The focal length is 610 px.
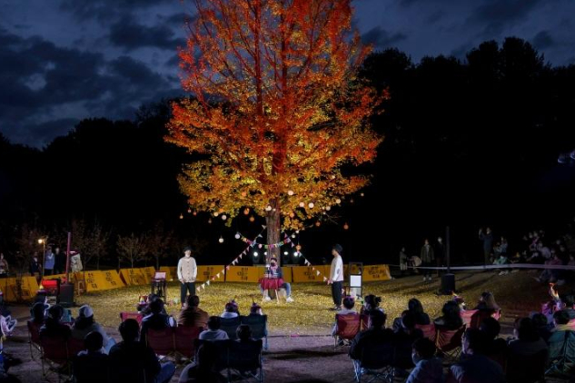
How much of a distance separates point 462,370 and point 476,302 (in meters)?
13.9

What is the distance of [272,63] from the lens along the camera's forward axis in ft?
71.7

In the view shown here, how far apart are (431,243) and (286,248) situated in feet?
28.2

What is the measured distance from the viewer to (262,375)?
9.74 metres

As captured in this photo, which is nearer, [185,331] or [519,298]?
[185,331]

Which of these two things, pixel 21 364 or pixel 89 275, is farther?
pixel 89 275

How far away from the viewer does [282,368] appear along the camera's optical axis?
1040cm

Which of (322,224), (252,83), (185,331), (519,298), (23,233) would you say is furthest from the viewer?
(322,224)

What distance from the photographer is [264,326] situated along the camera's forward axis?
11.3m

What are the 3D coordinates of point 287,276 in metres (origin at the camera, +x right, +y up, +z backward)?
(0.00, -4.13, -29.78)

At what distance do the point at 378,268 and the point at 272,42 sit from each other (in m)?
13.9

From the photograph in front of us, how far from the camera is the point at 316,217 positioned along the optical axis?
3788 cm

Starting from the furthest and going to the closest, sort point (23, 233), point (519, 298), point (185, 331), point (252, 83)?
point (23, 233), point (252, 83), point (519, 298), point (185, 331)

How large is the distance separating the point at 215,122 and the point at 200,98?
1.12 meters

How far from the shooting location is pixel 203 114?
2260 centimetres

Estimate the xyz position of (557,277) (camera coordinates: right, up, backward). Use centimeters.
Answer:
(823, -262, -1898)

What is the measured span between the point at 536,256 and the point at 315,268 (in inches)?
405

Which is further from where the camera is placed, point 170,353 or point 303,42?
point 303,42

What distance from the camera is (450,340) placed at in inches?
404

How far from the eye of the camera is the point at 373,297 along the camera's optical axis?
39.1 ft

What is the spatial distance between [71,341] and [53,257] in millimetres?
17863

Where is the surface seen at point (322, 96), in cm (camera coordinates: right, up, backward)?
(126, 349, -2246)

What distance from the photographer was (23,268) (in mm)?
29857
